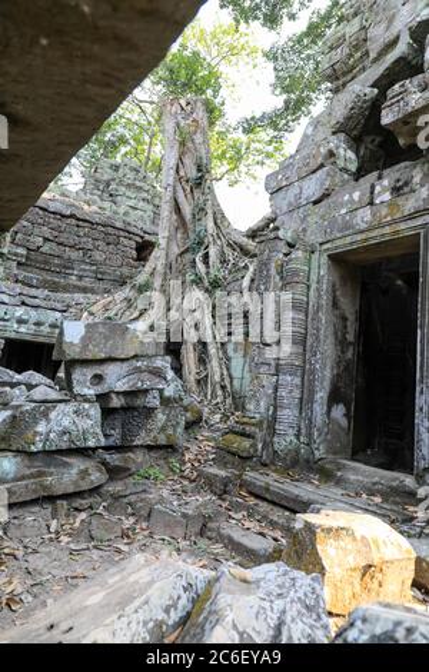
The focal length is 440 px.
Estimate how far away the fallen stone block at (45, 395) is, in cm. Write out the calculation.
Opposite edges: (26, 397), (69, 397)
True size ≈ 36.7 cm
Size in the image = 69 − 26 = 43 px
Distance from the camera = focal length × true size / size in the image = 440 × 36.7 / 43 = 375.5 cm
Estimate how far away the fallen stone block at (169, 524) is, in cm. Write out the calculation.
Opposite edges: (148, 522), (186, 522)
True size ≈ 29.6 cm
Size in the image = 186 − 148 = 38 px
Distance from the camera = focal length × true size / size in the image = 440 × 29.6 / 38 = 342.7 cm
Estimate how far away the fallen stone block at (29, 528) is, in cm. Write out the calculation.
Opposite edges: (6, 531), (46, 526)
True size ≈ 29.3 cm
Size in the image = √((46 − 6)² + (531 − 526)²) = 40 px
Distance from the camera = focal length × true size / size in the image = 440 × 29.3 / 40 = 322.3 cm
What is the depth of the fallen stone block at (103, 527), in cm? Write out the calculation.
Opposite edges: (88, 528), (122, 528)
True size ≈ 25.7 cm
Size in the image = 122 − 88 = 34 px
Distance from the camera = focal length × true size / size in the image = 440 × 25.7 / 34 = 332.6 cm
